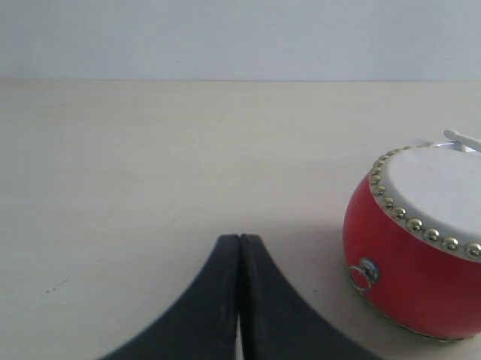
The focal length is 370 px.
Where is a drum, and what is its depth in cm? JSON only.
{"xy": [411, 232], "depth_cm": 23.9}
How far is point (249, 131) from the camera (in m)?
0.527
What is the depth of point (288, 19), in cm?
61.5
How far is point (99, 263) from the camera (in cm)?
32.5
